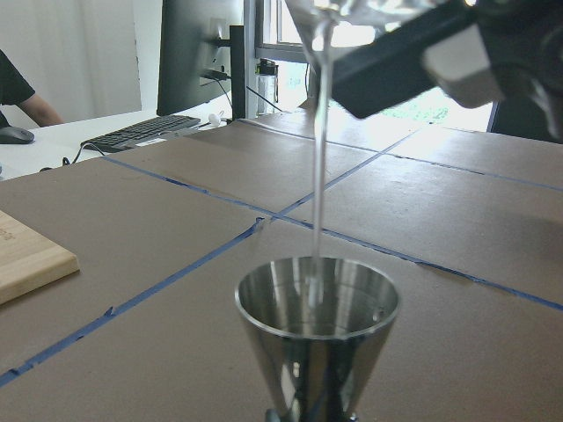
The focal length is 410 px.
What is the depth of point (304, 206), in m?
0.602
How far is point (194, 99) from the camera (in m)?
1.070
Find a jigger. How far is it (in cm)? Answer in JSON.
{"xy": [318, 330], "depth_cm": 14.6}
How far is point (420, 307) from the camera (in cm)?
39.2
